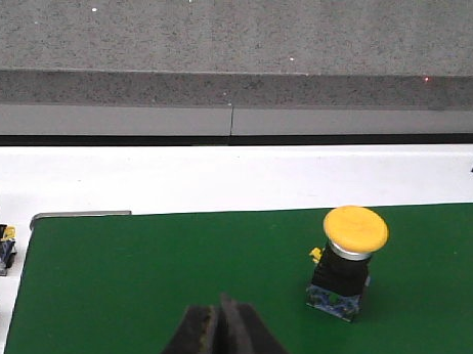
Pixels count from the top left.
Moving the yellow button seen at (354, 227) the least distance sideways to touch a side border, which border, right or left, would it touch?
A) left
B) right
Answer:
B
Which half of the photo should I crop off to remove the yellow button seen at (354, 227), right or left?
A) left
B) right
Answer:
B
